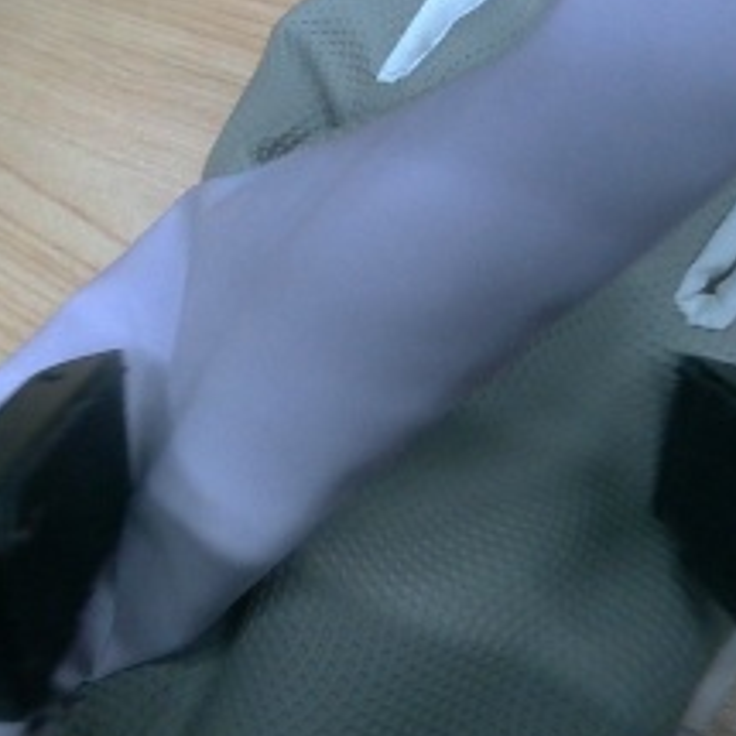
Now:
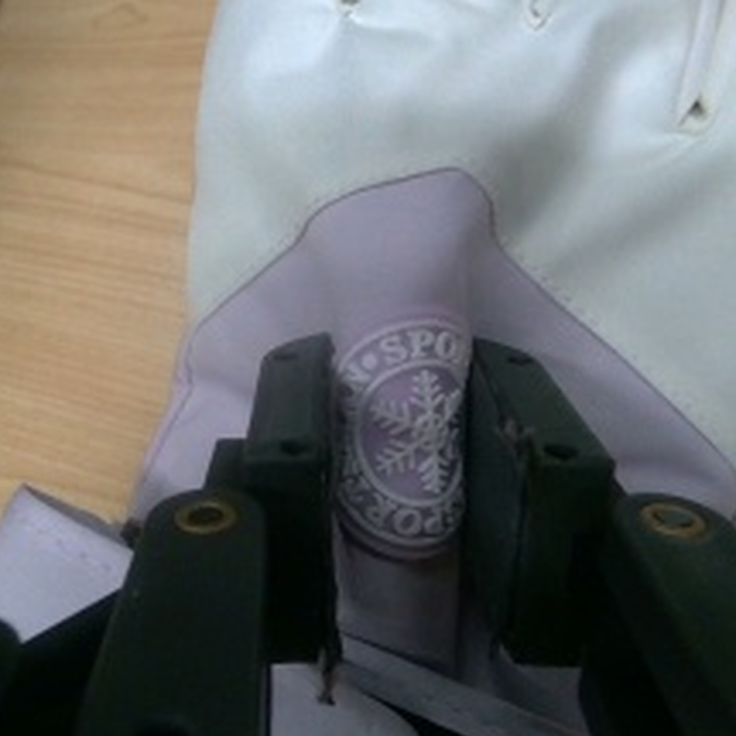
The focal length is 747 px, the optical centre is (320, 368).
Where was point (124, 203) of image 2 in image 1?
[76, 242]
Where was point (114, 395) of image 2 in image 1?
out of view
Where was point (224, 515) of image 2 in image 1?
on the gripper
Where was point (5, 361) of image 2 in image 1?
out of view
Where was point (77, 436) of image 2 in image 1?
out of view
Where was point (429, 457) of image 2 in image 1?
out of view
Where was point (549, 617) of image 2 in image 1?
on the gripper
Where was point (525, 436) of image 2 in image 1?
on the gripper
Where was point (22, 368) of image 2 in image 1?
out of view
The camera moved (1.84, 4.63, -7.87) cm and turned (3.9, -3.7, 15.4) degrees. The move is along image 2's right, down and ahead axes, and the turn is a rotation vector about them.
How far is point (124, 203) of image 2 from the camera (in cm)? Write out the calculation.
In image 1: (76, 242)
Lens distortion: small
Corrected for the turn = (76, 242) rotated by (-3.9, 3.7, -15.4) degrees = (112, 356)
Parallax in y = 356 - 203 = 153 px
Pixels from centre = 356 - 368 = -12 px
Depth = (focal length * move down - pixels from centre * move ahead) / parallax = (747 * 4.63 - (-12) * (-7.87)) / 153 = (3458.61 - 94.44) / 153 = 3364.17 / 153 = 22.0 cm
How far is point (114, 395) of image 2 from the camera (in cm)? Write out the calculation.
In image 1: out of view, so can't triangulate
Depth ~ 19.5 cm
